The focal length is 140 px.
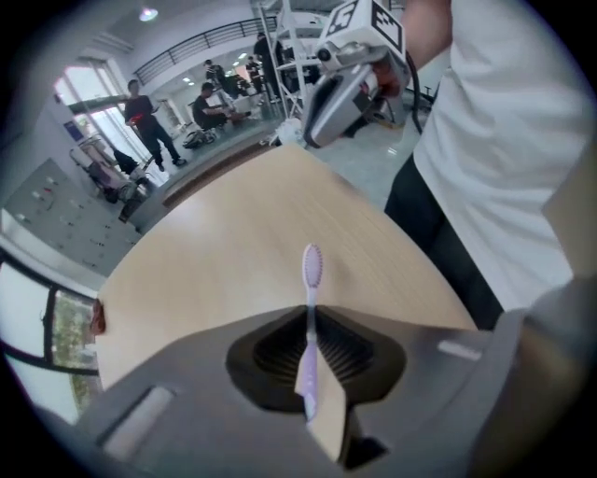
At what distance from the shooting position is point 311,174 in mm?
269

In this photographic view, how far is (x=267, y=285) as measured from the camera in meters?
0.177

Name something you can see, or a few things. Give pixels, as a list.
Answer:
- lilac toothbrush (312, 265)

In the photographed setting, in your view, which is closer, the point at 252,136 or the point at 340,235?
the point at 340,235

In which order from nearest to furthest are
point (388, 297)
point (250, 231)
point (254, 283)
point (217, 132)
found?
point (388, 297)
point (254, 283)
point (250, 231)
point (217, 132)

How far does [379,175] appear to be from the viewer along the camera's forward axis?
4.819ft

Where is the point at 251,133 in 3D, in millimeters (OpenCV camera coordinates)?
(-800, -1633, 1821)

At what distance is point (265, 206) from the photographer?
243mm

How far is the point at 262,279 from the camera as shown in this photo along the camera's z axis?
0.181 m

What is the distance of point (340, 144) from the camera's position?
73.20 inches

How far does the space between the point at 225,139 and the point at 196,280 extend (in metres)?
2.568

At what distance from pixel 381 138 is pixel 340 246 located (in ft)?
8.865

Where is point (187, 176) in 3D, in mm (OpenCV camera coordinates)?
(-1585, -842, 1534)

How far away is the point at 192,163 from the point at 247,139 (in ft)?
2.941

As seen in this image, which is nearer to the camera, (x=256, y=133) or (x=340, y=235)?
(x=340, y=235)

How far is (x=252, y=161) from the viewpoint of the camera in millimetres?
324

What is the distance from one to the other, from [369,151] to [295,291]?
2.227 m

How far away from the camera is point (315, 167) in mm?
277
